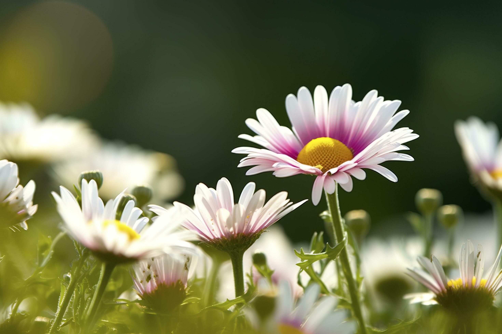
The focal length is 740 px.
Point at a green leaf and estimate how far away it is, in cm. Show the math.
Location: (233, 301)
Opposite edges: (201, 311), (256, 293)
Size in the image = sqrt((256 - 201)^2 + (311 - 293)^2) = 58 px
Real size: about 1.5 cm
Depth = focal length * real size / size in the image = 740 * 1.5 / 58 = 19.1 cm
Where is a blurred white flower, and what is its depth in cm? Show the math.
Location: (115, 230)
Opposite edges: (57, 208), (188, 246)
Size in the image = sqrt((188 - 57)^2 + (246 - 208)^2) = 136 px
Real size: about 3.3 cm
Depth = focal length * real size / size in the image = 740 * 3.3 / 136 = 18.0 cm
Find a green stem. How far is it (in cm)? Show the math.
Location: (99, 293)
Opposite edges: (88, 328), (108, 263)
Size in the image = sqrt((108 - 88)^2 + (328 - 263)^2) = 68 px
Real size: about 1.7 cm
Depth = focal length * real size / size in the image = 740 * 1.7 / 68 = 18.5 cm
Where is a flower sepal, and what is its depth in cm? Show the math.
Location: (235, 242)
Opposite edges: (203, 243), (266, 231)
Size in the image = sqrt((266 - 203)^2 + (243 - 231)^2) = 64 px
Real size: about 1.8 cm
Depth = focal length * real size / size in the image = 740 * 1.8 / 64 = 20.8 cm
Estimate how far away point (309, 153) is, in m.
0.23
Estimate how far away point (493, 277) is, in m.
0.20
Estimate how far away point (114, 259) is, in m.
0.18
